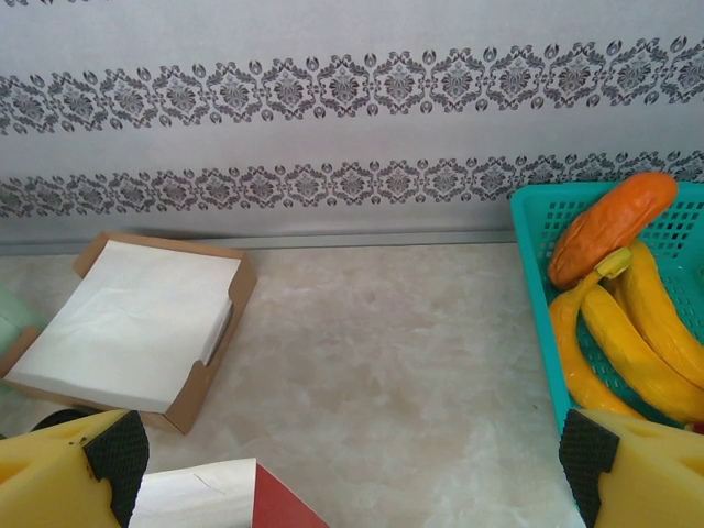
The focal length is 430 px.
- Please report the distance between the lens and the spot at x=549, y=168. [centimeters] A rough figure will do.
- 53 centimeters.
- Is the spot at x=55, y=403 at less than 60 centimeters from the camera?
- Yes.
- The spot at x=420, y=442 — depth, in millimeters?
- 423 millimeters.
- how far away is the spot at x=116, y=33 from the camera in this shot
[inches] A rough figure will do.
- 17 inches.
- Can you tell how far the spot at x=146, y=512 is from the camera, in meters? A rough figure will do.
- 0.17 meters.
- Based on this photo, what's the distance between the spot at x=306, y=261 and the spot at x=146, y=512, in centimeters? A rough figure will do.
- 42 centimeters.
